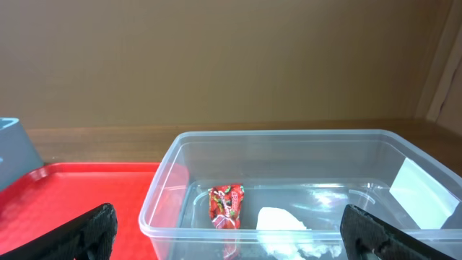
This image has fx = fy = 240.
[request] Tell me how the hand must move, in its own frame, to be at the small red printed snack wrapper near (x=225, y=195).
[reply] Left by 0.6 centimeters, then down by 16.6 centimeters, then forward by 20.9 centimeters
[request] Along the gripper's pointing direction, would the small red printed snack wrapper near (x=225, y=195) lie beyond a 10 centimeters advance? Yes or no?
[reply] Yes
